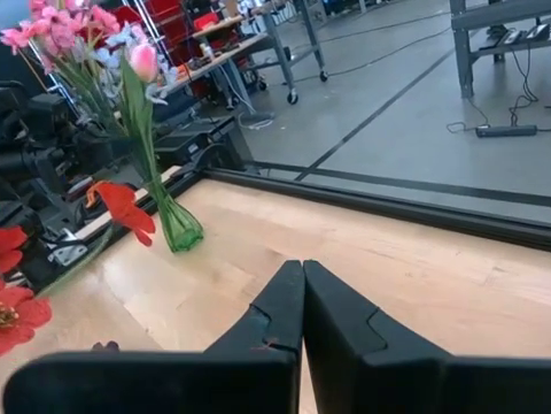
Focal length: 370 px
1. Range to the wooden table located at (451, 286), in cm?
The camera is 36.4 cm from the wooden table located at (451, 286).
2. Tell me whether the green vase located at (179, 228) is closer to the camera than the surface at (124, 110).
nope
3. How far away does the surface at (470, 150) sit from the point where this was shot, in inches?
Roughly 82.9 in.
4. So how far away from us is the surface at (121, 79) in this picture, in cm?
I'd estimate 49.2 cm.
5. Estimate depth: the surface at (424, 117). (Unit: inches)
About 103.1 in.
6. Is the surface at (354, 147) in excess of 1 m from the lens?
yep
